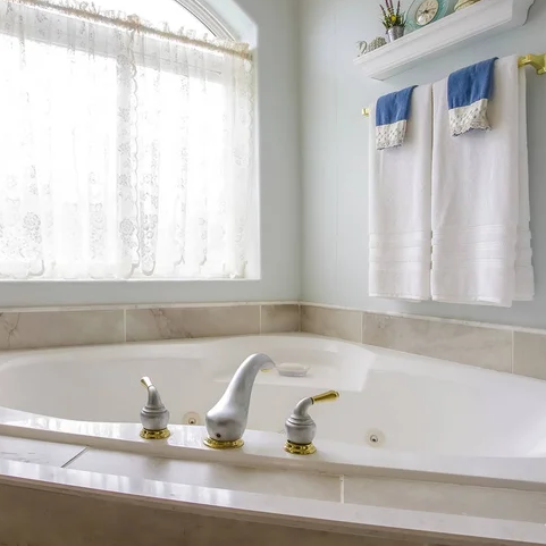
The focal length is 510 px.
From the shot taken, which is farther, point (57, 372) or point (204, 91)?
point (204, 91)

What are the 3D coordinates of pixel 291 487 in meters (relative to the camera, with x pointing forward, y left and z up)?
(0.79, -0.03, -0.32)

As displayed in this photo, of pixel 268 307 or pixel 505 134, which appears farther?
pixel 268 307

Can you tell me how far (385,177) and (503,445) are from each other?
94 cm

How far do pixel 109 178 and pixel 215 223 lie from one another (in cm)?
51

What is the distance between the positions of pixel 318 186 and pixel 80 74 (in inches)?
43.9

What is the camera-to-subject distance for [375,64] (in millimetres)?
1909

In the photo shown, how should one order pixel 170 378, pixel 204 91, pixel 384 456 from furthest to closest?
pixel 204 91 > pixel 170 378 > pixel 384 456

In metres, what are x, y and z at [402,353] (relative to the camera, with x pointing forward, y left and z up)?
(1.89, -0.46, -0.29)

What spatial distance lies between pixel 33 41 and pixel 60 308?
3.29 ft

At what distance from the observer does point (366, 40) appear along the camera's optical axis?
207cm

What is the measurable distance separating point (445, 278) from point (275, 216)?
3.22 ft

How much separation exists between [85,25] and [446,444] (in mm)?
1951

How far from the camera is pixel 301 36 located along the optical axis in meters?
2.44

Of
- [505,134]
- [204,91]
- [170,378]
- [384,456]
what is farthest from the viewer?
[204,91]

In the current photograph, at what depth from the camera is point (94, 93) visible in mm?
1946

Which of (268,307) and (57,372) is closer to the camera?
(57,372)

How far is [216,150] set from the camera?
7.45 ft

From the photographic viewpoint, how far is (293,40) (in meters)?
2.44

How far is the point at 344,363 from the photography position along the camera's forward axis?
6.52ft

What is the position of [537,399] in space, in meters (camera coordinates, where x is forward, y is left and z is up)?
(1.40, -0.69, -0.33)

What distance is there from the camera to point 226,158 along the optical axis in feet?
7.55

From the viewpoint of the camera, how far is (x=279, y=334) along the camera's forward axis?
2.33m
